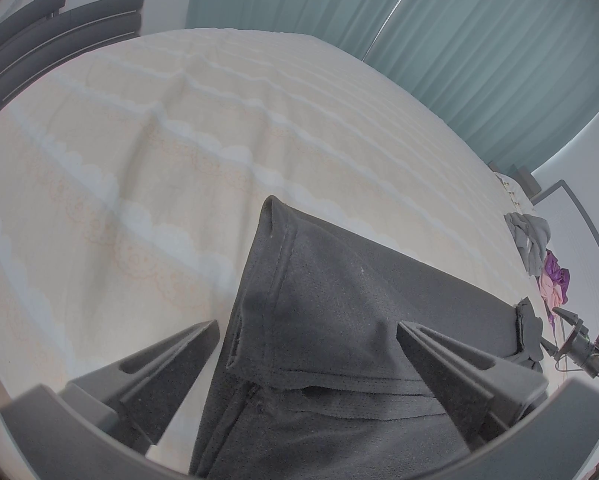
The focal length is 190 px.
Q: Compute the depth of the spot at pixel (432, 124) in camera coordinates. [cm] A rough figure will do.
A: About 54 cm
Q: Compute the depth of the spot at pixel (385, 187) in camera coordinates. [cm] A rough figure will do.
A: About 19 cm
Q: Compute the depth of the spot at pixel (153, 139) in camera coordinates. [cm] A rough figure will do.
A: About 11 cm
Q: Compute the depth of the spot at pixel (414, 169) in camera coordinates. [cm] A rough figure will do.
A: About 24 cm
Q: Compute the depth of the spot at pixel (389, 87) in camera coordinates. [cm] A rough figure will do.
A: About 59 cm
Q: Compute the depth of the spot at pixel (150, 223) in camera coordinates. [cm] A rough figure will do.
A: About 9 cm
